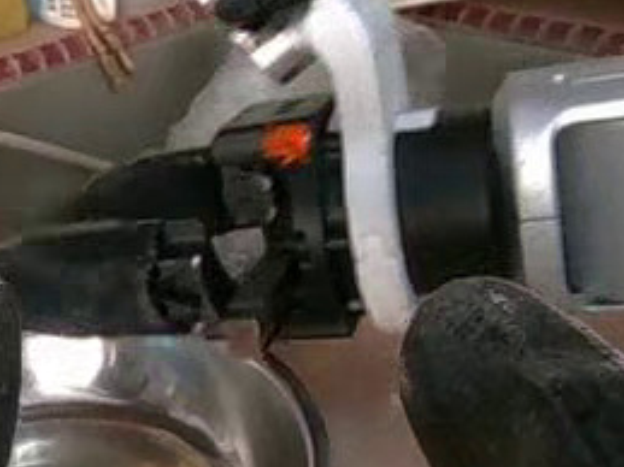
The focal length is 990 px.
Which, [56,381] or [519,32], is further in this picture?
[519,32]

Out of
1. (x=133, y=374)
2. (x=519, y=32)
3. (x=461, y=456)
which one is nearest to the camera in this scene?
(x=461, y=456)

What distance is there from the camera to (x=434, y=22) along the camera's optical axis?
685 millimetres

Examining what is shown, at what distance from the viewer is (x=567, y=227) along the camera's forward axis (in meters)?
0.23

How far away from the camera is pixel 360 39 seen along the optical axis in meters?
0.22

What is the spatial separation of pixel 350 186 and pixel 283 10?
43 millimetres

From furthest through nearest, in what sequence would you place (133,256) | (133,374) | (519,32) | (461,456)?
1. (519,32)
2. (133,374)
3. (133,256)
4. (461,456)

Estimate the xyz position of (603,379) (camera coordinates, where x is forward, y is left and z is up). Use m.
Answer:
(0.081, -0.022, -0.011)

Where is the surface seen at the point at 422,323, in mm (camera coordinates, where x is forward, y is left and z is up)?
(109, -11, -10)

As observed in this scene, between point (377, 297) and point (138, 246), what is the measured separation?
5.8 centimetres

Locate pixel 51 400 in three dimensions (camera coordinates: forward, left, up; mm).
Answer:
(286, 79, -51)

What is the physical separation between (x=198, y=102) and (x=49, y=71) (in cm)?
10.8

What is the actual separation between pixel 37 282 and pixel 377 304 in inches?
3.18

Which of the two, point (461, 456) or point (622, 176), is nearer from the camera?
point (461, 456)

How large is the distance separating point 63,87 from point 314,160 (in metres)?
0.43

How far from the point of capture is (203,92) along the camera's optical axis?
67.4cm

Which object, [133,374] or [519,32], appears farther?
[519,32]

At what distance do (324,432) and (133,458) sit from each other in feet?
0.18

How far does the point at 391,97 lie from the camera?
23.1 cm

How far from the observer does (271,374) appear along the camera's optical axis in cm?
26.7

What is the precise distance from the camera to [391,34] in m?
0.23

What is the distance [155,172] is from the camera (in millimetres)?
255

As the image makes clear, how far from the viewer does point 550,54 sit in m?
0.64
